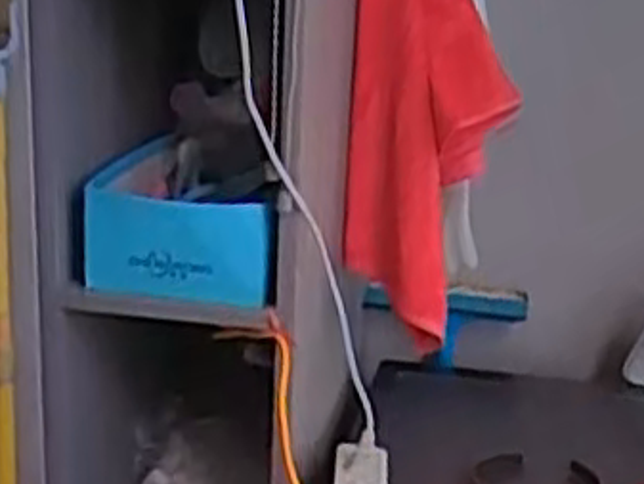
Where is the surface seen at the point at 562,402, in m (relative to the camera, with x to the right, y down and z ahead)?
(0.284, 0.189, 1.387)

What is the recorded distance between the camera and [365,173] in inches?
50.34

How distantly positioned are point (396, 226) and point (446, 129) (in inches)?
4.58

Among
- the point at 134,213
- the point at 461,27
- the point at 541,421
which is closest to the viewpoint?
the point at 134,213

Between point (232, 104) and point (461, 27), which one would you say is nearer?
point (461, 27)

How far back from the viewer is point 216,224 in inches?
41.10

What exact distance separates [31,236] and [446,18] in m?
0.443

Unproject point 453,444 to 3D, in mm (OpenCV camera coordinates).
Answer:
(148, 228, 1327)

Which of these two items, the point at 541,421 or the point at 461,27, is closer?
the point at 461,27

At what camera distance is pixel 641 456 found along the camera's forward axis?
4.431ft

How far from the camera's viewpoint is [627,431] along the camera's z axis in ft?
4.462

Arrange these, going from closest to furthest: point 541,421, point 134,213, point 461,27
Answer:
point 134,213 → point 461,27 → point 541,421

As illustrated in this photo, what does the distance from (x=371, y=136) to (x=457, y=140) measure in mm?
100

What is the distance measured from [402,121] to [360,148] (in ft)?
0.188

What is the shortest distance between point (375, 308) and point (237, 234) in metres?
0.523

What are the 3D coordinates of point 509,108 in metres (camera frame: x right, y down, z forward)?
(0.198, -0.141, 1.255)

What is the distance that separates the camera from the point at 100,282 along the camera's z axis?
3.520 ft

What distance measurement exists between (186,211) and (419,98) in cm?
31.0

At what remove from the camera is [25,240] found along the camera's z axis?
3.566 feet

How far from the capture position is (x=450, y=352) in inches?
55.85

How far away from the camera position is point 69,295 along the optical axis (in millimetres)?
1095

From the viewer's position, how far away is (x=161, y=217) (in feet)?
3.431
